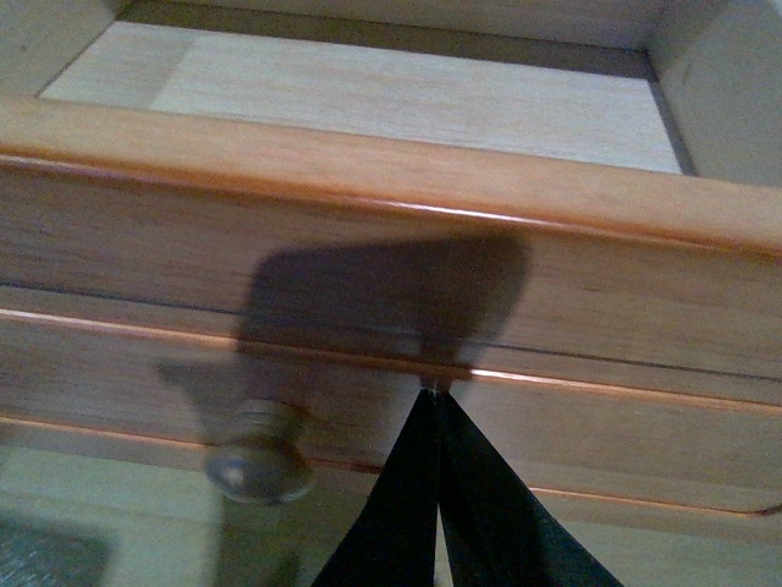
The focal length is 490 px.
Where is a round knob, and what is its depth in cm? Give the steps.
Position in the image: (258, 465)
Opposite edges: (259, 399), (259, 503)
Size in pixels = 503 − 399 = 104 px
Physical size ≈ 2.2 cm
Distance = focal length × physical size ÷ size in pixels = 490 × 2.2 ÷ 104 = 10.4 cm
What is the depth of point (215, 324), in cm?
8.5
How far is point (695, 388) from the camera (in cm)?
8.7
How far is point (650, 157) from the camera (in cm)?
24.0
